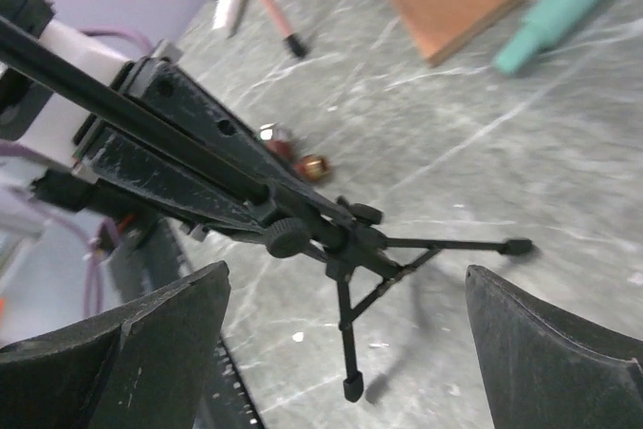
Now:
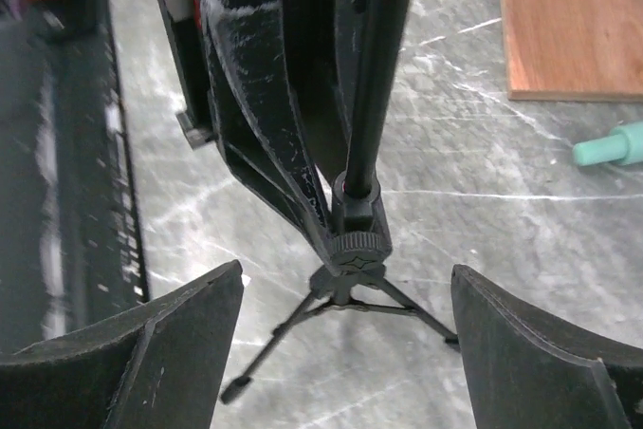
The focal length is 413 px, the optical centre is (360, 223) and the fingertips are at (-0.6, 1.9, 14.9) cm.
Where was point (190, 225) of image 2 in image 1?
[251, 317]
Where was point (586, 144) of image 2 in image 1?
[505, 54]
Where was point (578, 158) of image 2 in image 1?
[502, 70]
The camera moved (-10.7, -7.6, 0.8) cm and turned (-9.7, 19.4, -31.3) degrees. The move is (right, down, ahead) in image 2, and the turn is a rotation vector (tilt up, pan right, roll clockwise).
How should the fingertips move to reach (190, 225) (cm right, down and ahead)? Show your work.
Same point in image 1: (251, 317)
Lens distortion: small
Corrected for the turn = (251, 317) rotated by (9.7, -19.4, 31.3) degrees = (68, 135)
Parallax in x = 68 - 190 = -122 px
Pixels from centre = 68 - 360 = -292 px
Depth = (focal length * move right - pixels from centre * move ahead) / parallax = (413 * (-10.7) - (-292) * 0.8) / (-122) = (-4419.1 - (-233.6)) / (-122) = -4185.5 / (-122) = 34.3 cm
Right of the camera = (x - centre x) * depth / focal length = (190 - 360) * 34.3 / 413 = -14.1 cm
Down from the camera = (y - centre y) * depth / focal length = (225 - 223) * 34.3 / 413 = 0.2 cm
Offset = (right, down, depth) - fingertips = (-14.1, 0.2, 34.3) - (-0.6, 1.9, 14.9) = (-13.5, -1.7, 19.4) cm
Between the fingers? no
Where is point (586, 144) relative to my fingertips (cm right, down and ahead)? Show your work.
Same point in image 1: (505, 54)
Lens distortion: small
Corrected for the turn = (505, 54) rotated by (9.7, -19.4, 31.3) degrees = (452, 53)
Parallax in x = 452 - 586 = -134 px
Pixels from centre = 452 - 360 = 92 px
Depth = (focal length * move right - pixels from centre * move ahead) / parallax = (413 * (-10.7) - 92 * 0.8) / (-134) = (-4419.1 - 73.6) / (-134) = -4492.7 / (-134) = 33.5 cm
Right of the camera: about 18.5 cm
Down from the camera: about -6.4 cm
Offset = (right, down, depth) - fingertips = (18.5, -6.4, 33.5) - (-0.6, 1.9, 14.9) = (19.1, -8.3, 18.6) cm
Between the fingers? no
